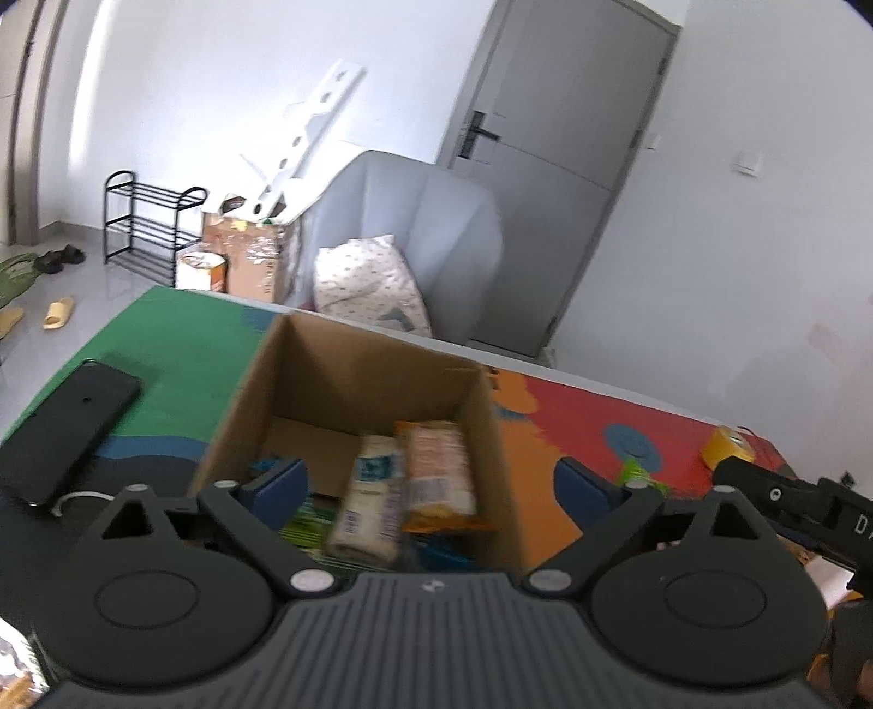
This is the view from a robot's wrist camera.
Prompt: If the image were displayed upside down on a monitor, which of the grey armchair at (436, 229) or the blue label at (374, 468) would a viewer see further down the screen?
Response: the grey armchair

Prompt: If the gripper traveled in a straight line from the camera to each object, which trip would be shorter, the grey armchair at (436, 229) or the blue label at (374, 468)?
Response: the blue label

